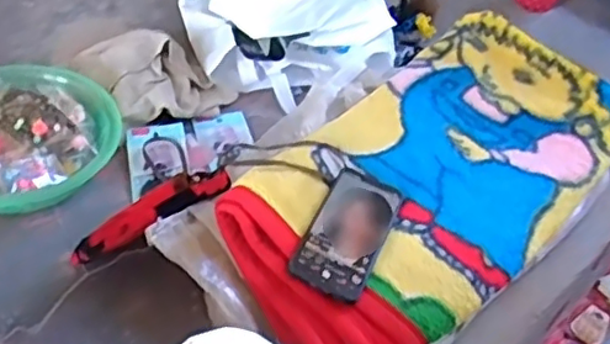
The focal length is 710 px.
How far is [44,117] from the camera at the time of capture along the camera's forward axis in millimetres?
871

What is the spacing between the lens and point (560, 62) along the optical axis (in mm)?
950

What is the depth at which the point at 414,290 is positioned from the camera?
74.3cm

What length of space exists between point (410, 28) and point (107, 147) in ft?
1.97

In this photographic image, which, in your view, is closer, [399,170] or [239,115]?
[399,170]

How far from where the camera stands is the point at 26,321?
74.0cm

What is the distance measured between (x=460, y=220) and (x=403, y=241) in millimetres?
82

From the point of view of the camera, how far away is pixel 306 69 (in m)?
1.10

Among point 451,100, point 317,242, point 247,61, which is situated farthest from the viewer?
point 247,61

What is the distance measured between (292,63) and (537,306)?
0.50 meters

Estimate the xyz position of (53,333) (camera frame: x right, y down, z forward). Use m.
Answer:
(-0.261, 0.168, 0.736)

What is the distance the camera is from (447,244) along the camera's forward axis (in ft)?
2.57

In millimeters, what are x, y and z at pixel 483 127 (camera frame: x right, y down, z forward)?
(231, -58, 921)

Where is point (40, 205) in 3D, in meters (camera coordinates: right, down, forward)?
(-0.312, 0.039, 0.831)

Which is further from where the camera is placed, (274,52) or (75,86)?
(274,52)

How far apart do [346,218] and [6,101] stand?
46.7cm

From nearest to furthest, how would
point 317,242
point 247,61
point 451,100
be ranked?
point 317,242 → point 451,100 → point 247,61

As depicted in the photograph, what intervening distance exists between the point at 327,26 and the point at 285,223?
403 mm

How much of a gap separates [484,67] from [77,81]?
1.784 ft

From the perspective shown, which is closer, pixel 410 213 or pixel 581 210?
pixel 410 213

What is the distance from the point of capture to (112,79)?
0.96 metres

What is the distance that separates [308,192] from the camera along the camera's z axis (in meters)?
0.78

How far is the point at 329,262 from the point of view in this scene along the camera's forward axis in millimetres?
731
